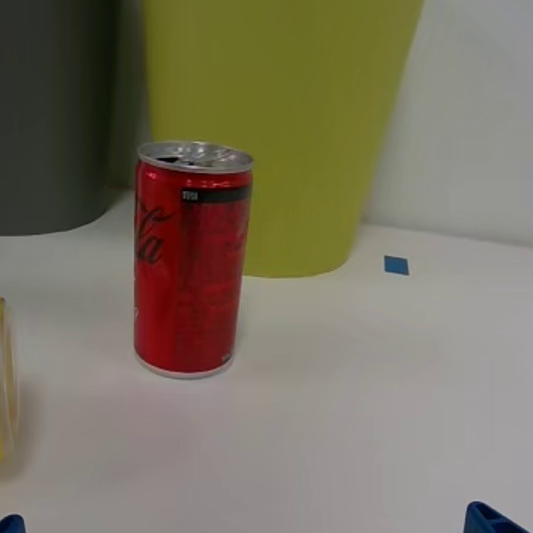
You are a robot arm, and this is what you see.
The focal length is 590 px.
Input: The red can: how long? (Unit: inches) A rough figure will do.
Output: About 4 in.
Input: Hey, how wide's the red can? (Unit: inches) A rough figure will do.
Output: About 2 in.
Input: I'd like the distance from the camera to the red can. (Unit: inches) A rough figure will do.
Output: About 10 in.
